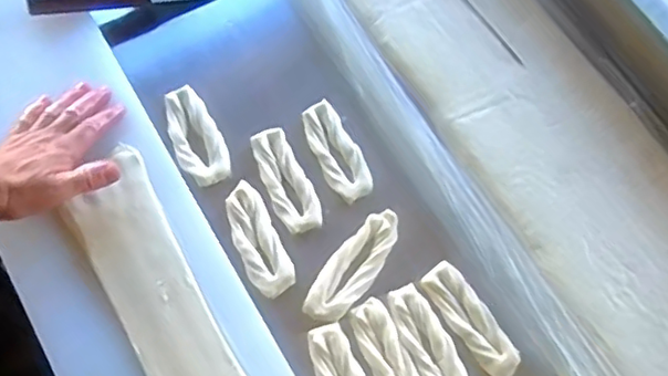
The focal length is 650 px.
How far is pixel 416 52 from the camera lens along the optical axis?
668 mm

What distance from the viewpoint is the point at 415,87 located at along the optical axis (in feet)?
2.15

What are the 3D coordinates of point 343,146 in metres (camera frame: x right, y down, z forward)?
(0.009, -0.041, 0.646)

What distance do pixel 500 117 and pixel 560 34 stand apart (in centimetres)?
12.5

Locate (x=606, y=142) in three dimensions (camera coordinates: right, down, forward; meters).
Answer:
(0.268, -0.045, 0.638)

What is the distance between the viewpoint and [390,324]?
59.1 cm

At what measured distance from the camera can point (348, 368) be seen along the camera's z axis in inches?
22.72

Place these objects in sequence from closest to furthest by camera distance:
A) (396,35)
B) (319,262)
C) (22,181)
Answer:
(22,181)
(319,262)
(396,35)

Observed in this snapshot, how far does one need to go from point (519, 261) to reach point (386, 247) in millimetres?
122

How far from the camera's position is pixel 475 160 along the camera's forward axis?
63.0cm

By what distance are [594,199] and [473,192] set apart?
0.12 metres

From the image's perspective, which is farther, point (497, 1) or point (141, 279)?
point (497, 1)

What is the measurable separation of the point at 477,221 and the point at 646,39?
9.53 inches

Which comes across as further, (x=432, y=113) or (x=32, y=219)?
(x=432, y=113)

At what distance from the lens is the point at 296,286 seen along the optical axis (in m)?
0.61

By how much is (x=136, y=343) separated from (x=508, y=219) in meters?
0.35

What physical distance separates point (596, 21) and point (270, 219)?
15.18 inches

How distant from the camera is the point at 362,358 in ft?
1.91

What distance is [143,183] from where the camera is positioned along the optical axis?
1.997 feet

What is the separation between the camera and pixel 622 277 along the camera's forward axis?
0.59 m

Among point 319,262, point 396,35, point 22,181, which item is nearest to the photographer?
point 22,181

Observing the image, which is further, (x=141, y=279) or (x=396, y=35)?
(x=396, y=35)

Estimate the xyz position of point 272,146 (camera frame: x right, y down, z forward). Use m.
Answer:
(-0.060, -0.041, 0.640)
